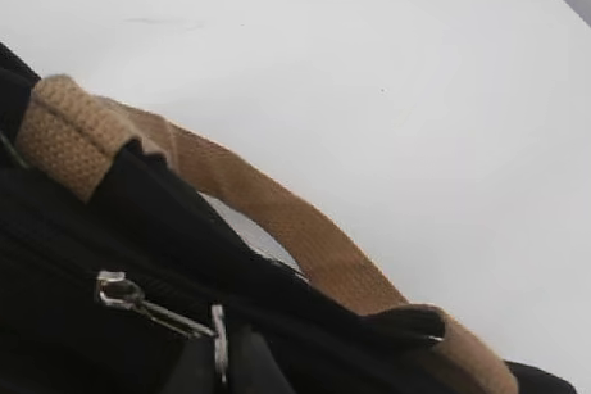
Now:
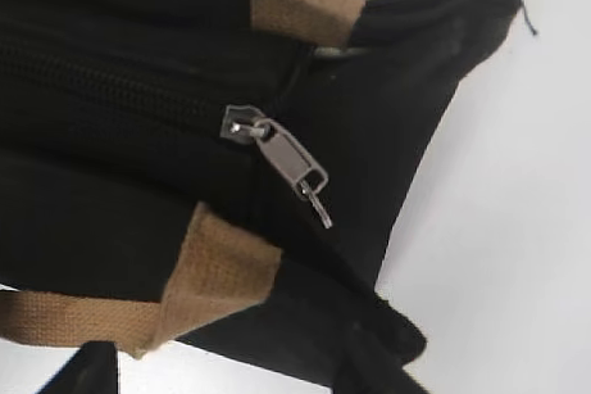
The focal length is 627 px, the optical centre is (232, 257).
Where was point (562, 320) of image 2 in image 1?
out of view
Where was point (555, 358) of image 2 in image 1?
out of view
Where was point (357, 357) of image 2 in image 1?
on the gripper
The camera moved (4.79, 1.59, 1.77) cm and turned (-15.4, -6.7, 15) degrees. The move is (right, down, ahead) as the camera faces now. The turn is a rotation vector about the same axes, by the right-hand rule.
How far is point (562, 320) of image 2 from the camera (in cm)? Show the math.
Same point in image 1: out of view, so can't triangulate
Estimated depth ≈ 33.0 cm
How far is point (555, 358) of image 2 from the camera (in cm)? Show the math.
Same point in image 1: out of view, so can't triangulate
Estimated depth ≈ 33.2 cm
